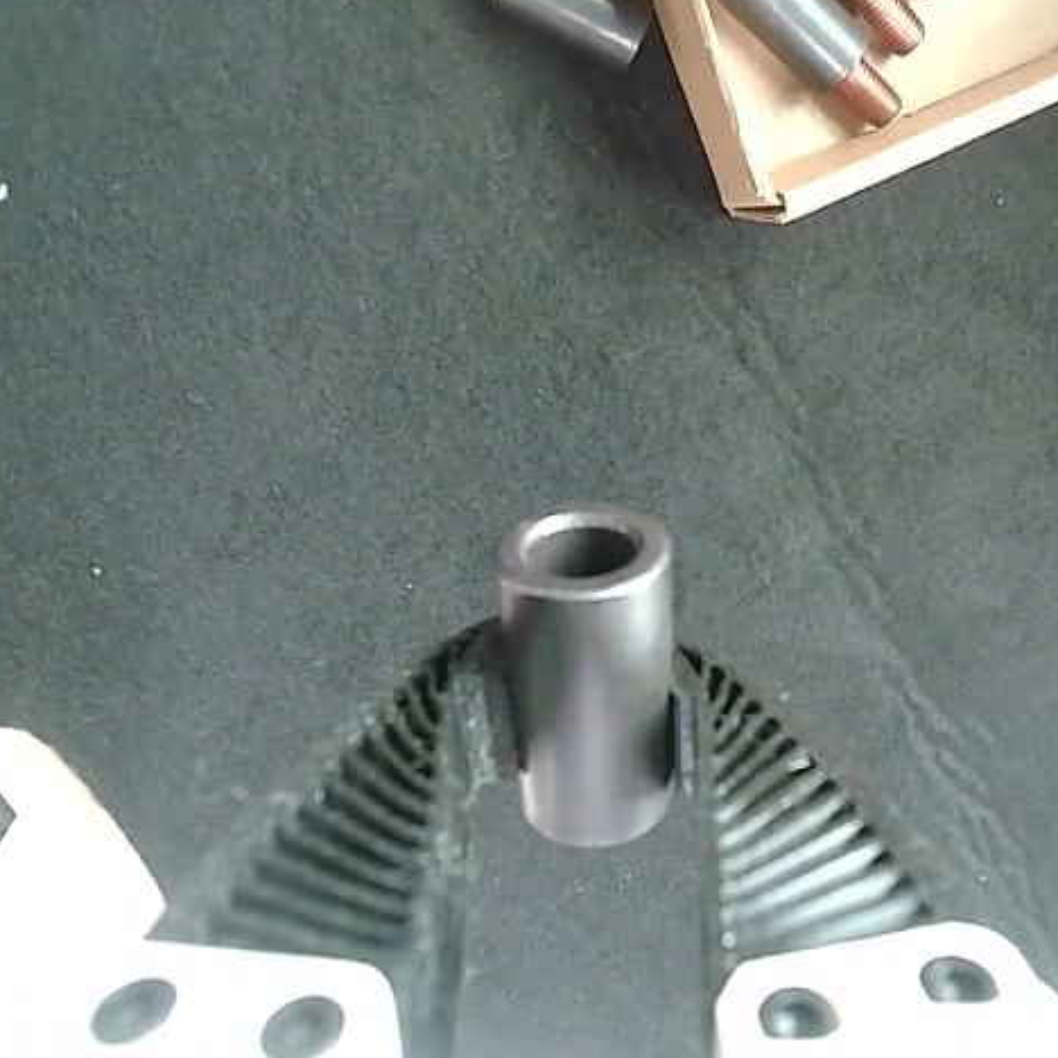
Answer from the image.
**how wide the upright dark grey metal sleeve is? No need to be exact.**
Just about 20 mm.

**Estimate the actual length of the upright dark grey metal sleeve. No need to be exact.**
42 mm or so.

